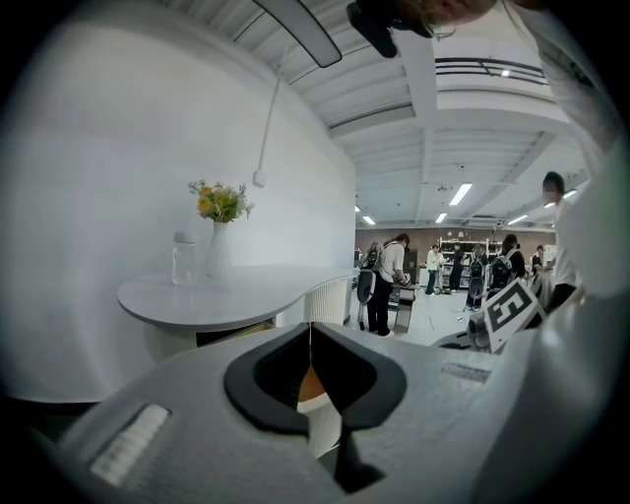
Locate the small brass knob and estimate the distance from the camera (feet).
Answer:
I can't see the small brass knob here.
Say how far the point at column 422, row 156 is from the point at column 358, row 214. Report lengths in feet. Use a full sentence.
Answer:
The vector from the point at column 422, row 156 to the point at column 358, row 214 has a length of 9.4 ft.
